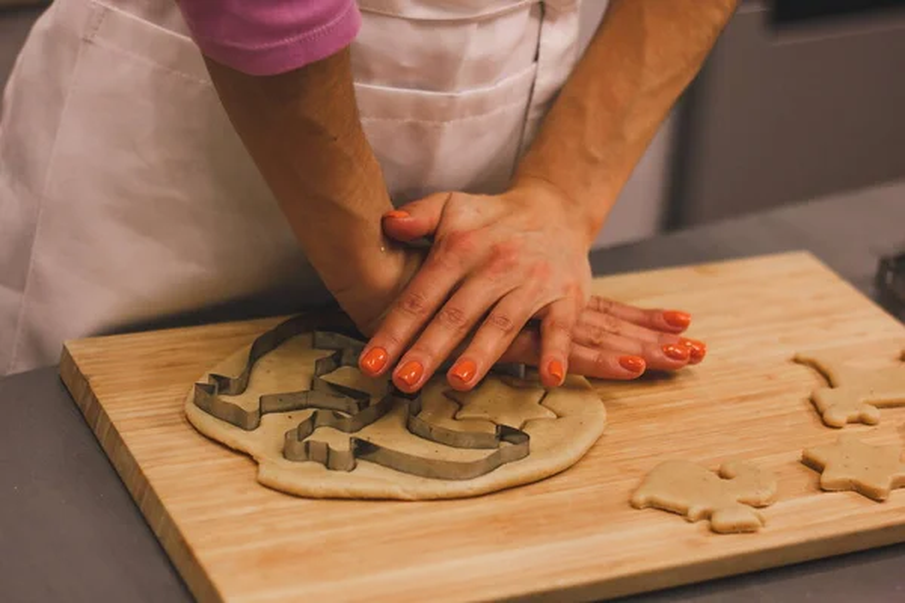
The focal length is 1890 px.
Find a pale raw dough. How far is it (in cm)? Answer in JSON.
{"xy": [376, 481], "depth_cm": 85.7}
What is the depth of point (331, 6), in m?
0.815
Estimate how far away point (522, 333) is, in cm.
95.7
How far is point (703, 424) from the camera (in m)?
0.931
